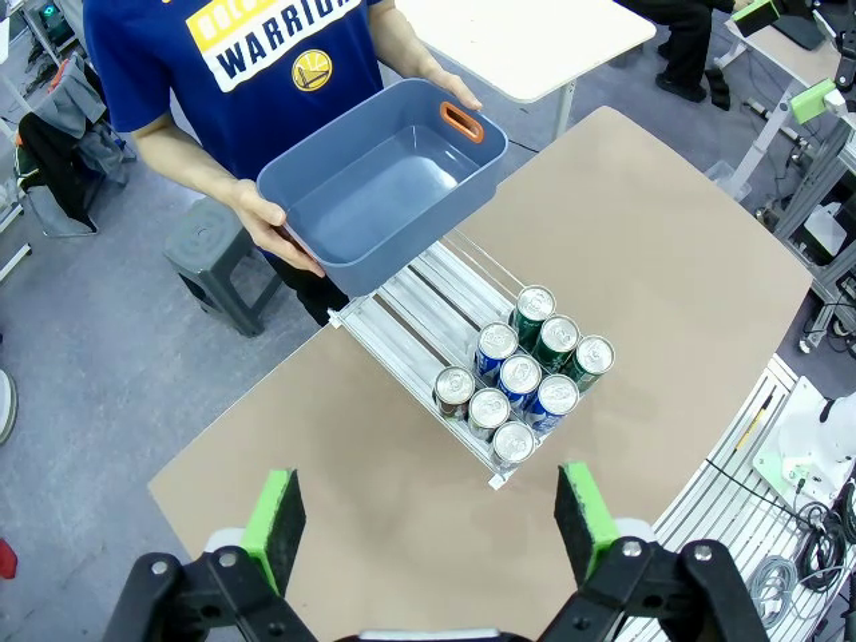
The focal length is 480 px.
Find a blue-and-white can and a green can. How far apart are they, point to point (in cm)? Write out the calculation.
Blue-and-white can: at (557, 397), depth ≈ 57.8 cm
Green can: at (537, 301), depth ≈ 54.2 cm
Difference in the image plane ≈ 12.2 cm
Depth difference = 57.8 − 54.2 = 3.6 cm
Distance = √(difference in the image plane² + depth difference²) = √(12.2² + 3.6²) = 12.7 cm
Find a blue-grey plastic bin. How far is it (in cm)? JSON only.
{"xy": [384, 179], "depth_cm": 64.8}
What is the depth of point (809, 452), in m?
0.68
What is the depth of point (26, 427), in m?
1.62
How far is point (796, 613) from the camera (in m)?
0.63
